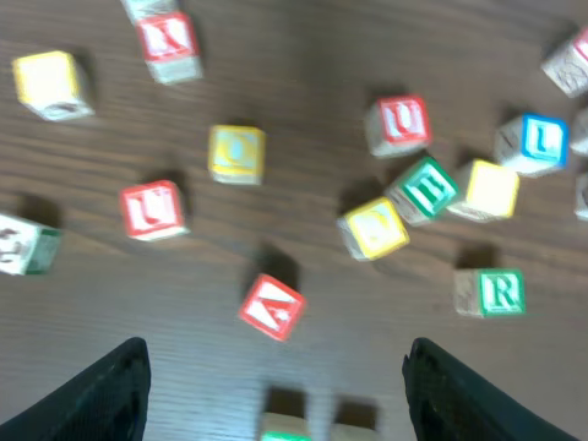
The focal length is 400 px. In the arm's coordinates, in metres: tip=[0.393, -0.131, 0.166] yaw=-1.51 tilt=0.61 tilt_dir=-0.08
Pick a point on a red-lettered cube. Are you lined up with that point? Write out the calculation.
Red-lettered cube: at (151, 201)
Where the gripper would land, going straight down: (250, 311)
Error right in the picture: about -0.060 m
Error up in the picture: about 0.065 m
Picture right, in the arm's axes = (cos(yaw), sin(yaw)) = (cos(-1.51), sin(-1.51)) = (0.061, -0.998)
Picture up, in the arm's axes = (-sin(yaw), cos(yaw)) = (0.998, 0.061)
Move = error right * picture right + error up * picture up = -0.060 * (0.061, -0.998) + 0.065 * (0.998, 0.061) = (0.061, 0.064) m
Goal = tip + move = (0.393, -0.131) + (0.061, 0.064) = (0.454, -0.067) m
Distance to move = sqrt(0.061^2 + 0.064^2) = 0.088 m
Lined up (within 0.02 m)? 0.088 >= 0.02, so no
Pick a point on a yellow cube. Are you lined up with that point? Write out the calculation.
Yellow cube: at (235, 140)
Where the gripper would land, going straight down: (250, 311)
Error right in the picture: about -0.010 m
Error up in the picture: about 0.105 m
Picture right, in the arm's axes = (cos(yaw), sin(yaw)) = (cos(-1.51), sin(-1.51)) = (0.061, -0.998)
Picture up, in the arm's axes = (-sin(yaw), cos(yaw)) = (0.998, 0.061)
Move = error right * picture right + error up * picture up = -0.010 * (0.061, -0.998) + 0.105 * (0.998, 0.061) = (0.104, 0.016) m
Goal = tip + move = (0.393, -0.131) + (0.104, 0.016) = (0.497, -0.115) m
Distance to move = sqrt(0.104^2 + 0.016^2) = 0.105 m
Lined up (within 0.02 m)? 0.105 >= 0.02, so no
